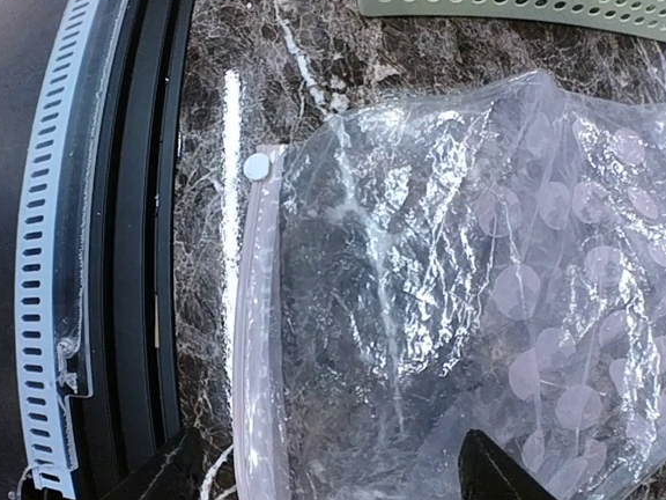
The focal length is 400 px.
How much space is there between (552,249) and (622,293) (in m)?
0.057

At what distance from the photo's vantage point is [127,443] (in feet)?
0.623

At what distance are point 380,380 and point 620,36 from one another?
0.993ft

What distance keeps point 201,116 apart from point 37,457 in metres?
0.250

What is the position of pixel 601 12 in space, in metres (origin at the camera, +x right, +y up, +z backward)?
(0.182, 0.161, -0.192)

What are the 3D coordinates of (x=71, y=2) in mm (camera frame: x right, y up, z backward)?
(-225, 213, -243)

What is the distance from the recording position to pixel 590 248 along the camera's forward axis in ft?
0.644

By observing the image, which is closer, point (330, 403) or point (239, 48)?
point (330, 403)

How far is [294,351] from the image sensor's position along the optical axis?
0.196m

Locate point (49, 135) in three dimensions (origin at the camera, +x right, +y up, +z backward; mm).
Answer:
(-200, 81, -222)

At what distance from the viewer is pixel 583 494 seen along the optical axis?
0.173m

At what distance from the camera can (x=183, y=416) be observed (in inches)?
7.59

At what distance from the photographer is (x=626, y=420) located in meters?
0.179

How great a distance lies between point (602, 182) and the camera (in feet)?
0.661

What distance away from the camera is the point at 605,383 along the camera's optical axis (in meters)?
0.184

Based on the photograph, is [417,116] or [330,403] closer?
[330,403]

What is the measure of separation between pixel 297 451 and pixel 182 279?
4.35 inches

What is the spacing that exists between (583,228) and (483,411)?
118mm

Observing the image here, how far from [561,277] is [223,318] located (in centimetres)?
18.5

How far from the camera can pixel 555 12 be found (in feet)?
0.662
